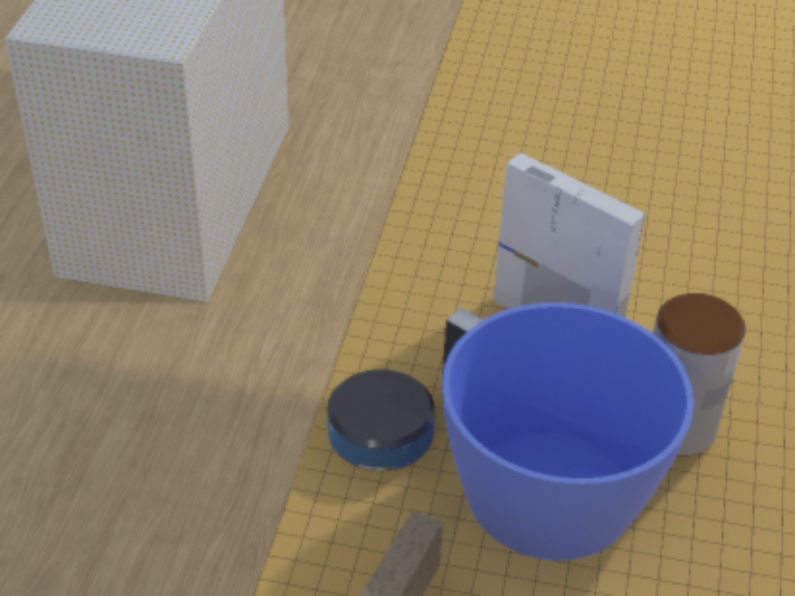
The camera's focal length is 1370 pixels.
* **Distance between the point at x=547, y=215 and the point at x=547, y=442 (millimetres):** 184
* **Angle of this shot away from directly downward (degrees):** 48
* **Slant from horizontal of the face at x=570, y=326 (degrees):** 83
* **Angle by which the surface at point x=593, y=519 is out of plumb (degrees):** 12
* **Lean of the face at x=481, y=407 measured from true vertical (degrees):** 14
